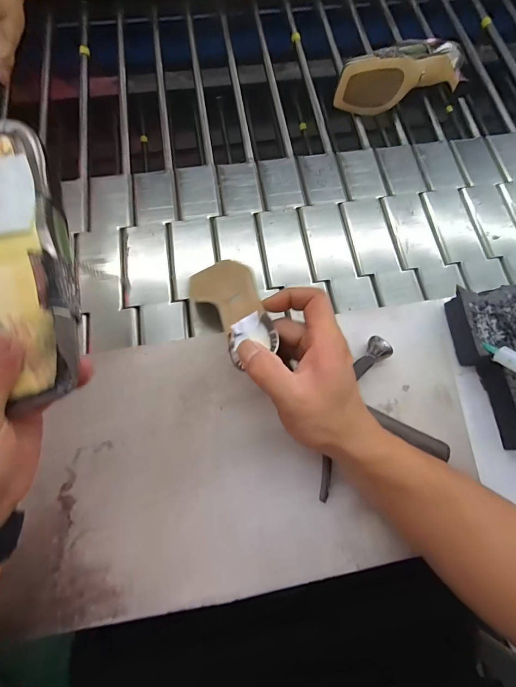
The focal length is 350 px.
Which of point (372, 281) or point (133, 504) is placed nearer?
point (133, 504)

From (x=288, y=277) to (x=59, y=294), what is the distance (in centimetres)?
31.4

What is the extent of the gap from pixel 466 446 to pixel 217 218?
1.384 feet

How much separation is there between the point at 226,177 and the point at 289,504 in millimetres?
460

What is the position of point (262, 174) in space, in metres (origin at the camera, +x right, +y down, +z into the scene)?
(0.007, -0.259, 0.530)

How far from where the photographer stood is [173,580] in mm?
310

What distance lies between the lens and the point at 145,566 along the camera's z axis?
1.024 feet

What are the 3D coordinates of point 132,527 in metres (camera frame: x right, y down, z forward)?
(-0.116, 0.171, 0.320)

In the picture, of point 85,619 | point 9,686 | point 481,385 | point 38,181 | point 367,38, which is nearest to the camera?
point 38,181

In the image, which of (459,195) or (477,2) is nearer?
(459,195)

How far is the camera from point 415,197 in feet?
1.73

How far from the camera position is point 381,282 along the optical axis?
1.566 ft

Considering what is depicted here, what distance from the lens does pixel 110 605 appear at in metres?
0.30

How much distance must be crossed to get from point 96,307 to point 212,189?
9.48 inches

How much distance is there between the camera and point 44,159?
10.68 inches

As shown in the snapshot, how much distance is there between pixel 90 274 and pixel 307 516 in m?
0.40

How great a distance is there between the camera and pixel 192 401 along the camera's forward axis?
0.36 metres

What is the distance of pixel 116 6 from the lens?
670mm

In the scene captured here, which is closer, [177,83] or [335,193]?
[335,193]

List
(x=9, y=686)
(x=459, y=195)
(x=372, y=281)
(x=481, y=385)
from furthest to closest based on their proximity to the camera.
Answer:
(x=9, y=686)
(x=459, y=195)
(x=372, y=281)
(x=481, y=385)

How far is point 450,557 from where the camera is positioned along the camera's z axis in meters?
0.28

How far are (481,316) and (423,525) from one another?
0.22 metres

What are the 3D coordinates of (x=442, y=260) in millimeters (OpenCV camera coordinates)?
(263, -118, 493)
